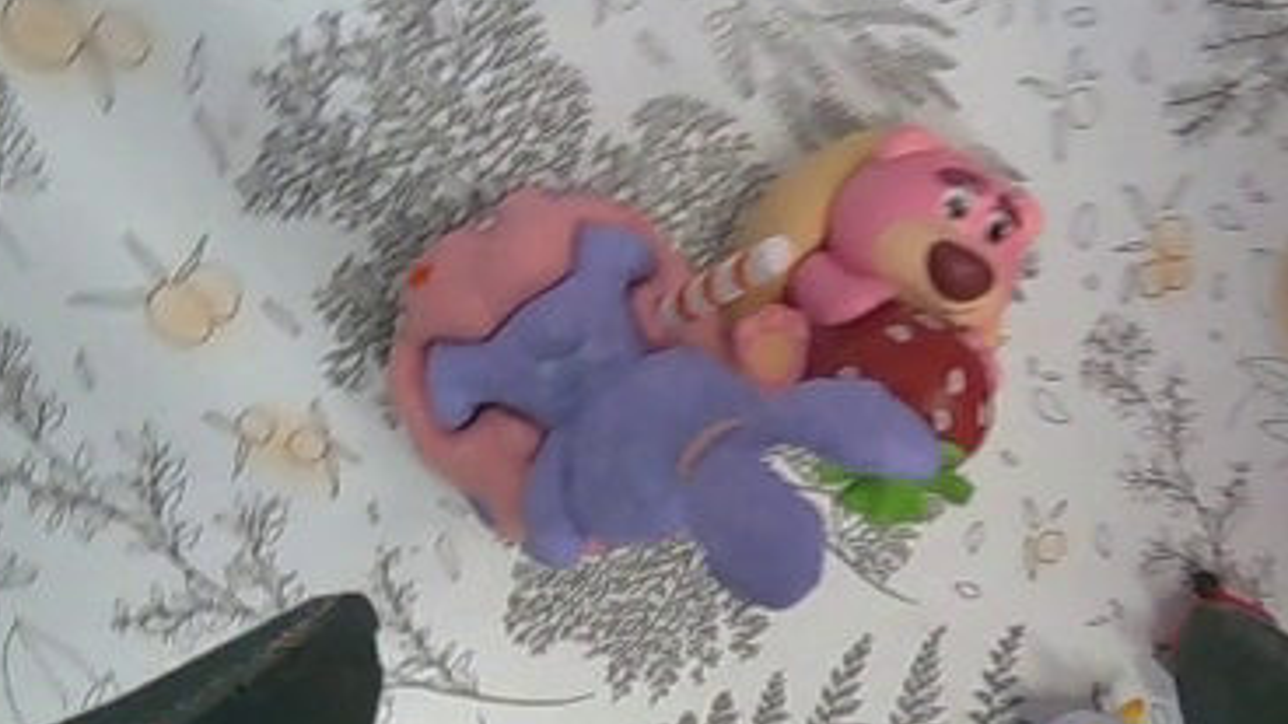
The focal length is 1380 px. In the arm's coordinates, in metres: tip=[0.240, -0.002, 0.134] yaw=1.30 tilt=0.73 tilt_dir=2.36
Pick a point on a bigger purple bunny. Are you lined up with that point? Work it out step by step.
Bigger purple bunny: pixel (656, 449)
Going straight down, the gripper lands at: (598, 482)
Offset right in the picture ≈ 0.008 m
Offset up in the picture ≈ 0.006 m
Picture right, in the arm's axes = (cos(yaw), sin(yaw)) = (cos(1.30), sin(1.30)) = (0.267, 0.964)
Picture up, in the arm's axes = (-sin(yaw), cos(yaw)) = (-0.964, 0.267)
Move = offset right × picture right + offset up × picture up = 0.008 × (0.267, 0.964) + 0.006 × (-0.964, 0.267) = (-0.004, 0.009) m
New position = tip + move = (0.240, -0.002) + (-0.004, 0.009) = (0.236, 0.007) m
Distance to move = √((-0.004)² + 0.009²) = 0.010 m
Lined up (within 0.02 m)? 0.010 < 0.02, so yes
